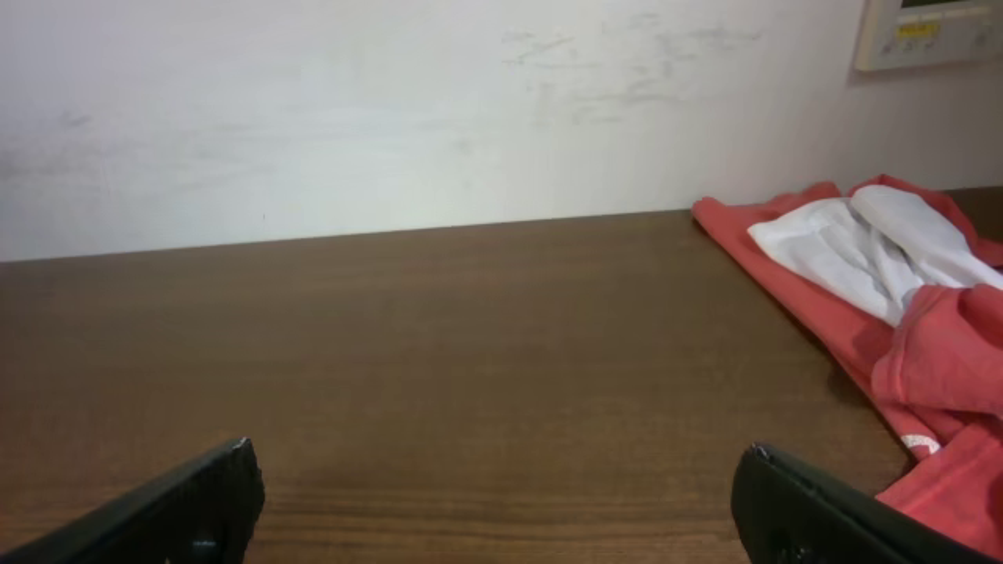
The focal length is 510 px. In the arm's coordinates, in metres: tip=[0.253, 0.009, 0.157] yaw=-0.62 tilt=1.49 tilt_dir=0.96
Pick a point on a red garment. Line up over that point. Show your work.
Red garment: at (948, 494)
Where the gripper would land: below the picture
Offset right in the picture ≈ 0.213 m
Offset up in the picture ≈ 0.108 m
Picture right, in the arm's axes = (cos(yaw), sin(yaw)) = (cos(-0.62), sin(-0.62)) = (0.814, -0.581)
Picture up, in the arm's axes = (-sin(yaw), cos(yaw)) = (0.581, 0.814)
Move = offset right × picture right + offset up × picture up = 0.213 × (0.814, -0.581) + 0.108 × (0.581, 0.814) = (0.236, -0.036) m
New position = tip + move = (0.253, 0.009) + (0.236, -0.036) = (0.489, -0.027) m
Distance to move = √(0.236² + (-0.036)²) = 0.239 m
Already lined up (within 0.02 m)? 0.239 ≥ 0.02, so no
